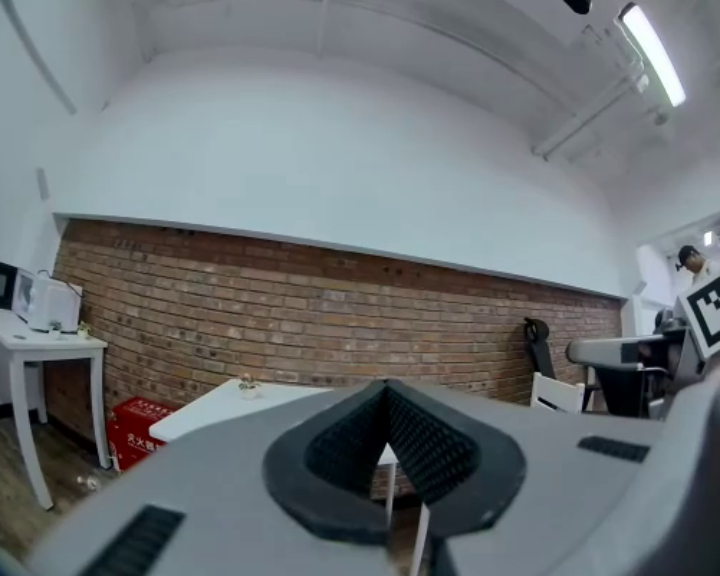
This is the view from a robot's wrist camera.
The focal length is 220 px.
pixel x=382, y=69 depth (from camera) (meters) ... 1.27
Euclidean pixel x=416, y=364–pixel x=451, y=279 (meters) ... 0.53
pixel x=416, y=364 camera depth (meters) ... 1.09
point-to-point distance pixel x=384, y=69–pixel x=384, y=308 (meters) ... 1.92
